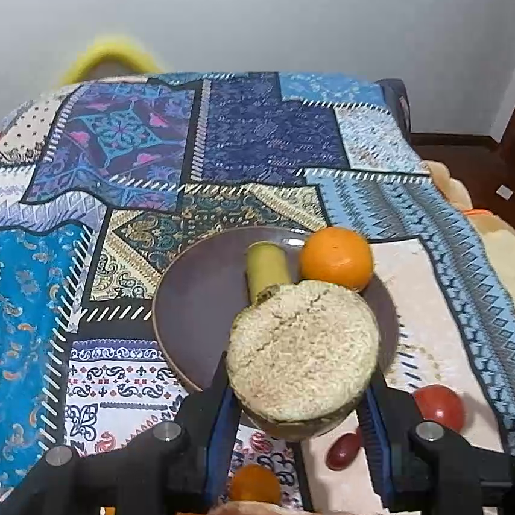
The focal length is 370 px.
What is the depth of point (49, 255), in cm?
28.5
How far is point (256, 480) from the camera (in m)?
0.188
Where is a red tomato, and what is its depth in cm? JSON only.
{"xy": [438, 401], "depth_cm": 22.9}
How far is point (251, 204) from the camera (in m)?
0.407
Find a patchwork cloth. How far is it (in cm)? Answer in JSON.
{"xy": [5, 339], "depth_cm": 22.2}
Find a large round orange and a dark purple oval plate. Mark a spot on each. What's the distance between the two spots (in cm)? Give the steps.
Large round orange: pixel (337, 257), depth ~ 29.5 cm
Dark purple oval plate: pixel (200, 295), depth ~ 29.3 cm
Difference across the image ~ 11.5 cm
Depth difference = 29.5 - 29.3 = 0.2 cm
Straight-line distance = sqrt(difference across the image**2 + depth difference**2) = sqrt(11.5**2 + 0.2**2) = 11.5 cm
